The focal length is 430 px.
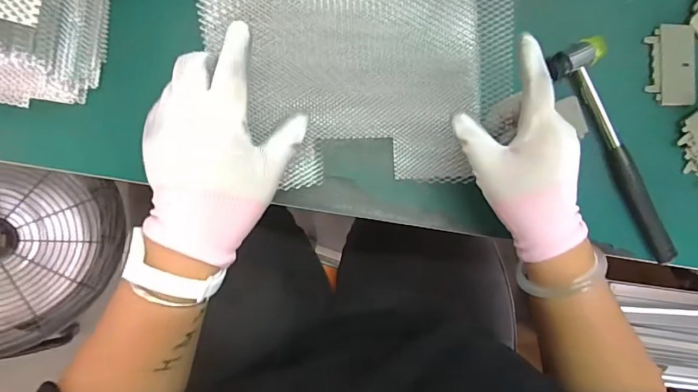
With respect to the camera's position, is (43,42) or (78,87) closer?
(43,42)

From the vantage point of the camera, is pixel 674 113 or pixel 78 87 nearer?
pixel 78 87

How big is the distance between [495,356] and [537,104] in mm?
192

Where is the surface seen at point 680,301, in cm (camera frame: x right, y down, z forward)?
(56.3, 17.9, 67.3)

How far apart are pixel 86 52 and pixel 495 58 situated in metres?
0.34

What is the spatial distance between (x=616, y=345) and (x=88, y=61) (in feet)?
1.71

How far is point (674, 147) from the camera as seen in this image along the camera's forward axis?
0.43m

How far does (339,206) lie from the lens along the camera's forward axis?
0.41 metres

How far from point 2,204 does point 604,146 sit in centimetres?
95.5

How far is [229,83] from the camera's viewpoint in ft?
0.99

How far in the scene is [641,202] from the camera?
1.385 feet

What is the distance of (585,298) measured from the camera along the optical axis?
1.156ft

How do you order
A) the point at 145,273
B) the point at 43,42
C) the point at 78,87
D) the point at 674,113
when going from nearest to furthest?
the point at 145,273 < the point at 43,42 < the point at 78,87 < the point at 674,113

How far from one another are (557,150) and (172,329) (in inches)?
12.54

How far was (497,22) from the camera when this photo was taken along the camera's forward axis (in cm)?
35.8

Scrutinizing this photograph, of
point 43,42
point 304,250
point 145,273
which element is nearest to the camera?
point 145,273

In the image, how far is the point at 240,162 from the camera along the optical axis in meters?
0.31

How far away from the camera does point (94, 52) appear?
39.5 cm

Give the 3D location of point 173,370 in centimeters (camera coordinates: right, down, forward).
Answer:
(-13.2, 13.3, 34.1)

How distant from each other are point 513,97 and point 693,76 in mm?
243

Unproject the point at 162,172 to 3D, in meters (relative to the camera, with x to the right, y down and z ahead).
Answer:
(-0.127, -0.016, 0.313)

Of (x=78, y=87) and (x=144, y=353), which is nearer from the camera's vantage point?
(x=144, y=353)

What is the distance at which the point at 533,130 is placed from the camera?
321 mm
